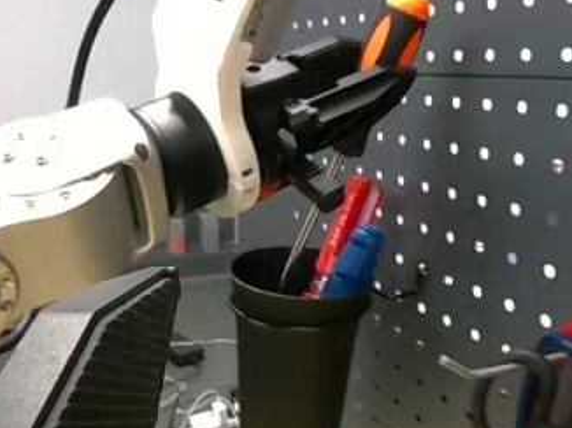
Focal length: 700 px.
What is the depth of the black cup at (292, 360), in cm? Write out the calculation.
True size ~ 6.3 cm
Edges: (239, 360), (350, 360)
Size in the image = 350 - 239 = 111 px
Distance from the camera = focal length * true size / size in the image = 700 * 6.3 / 111 = 39.7 cm
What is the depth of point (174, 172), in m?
0.259
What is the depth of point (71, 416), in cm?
6.9
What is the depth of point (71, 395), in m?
0.069
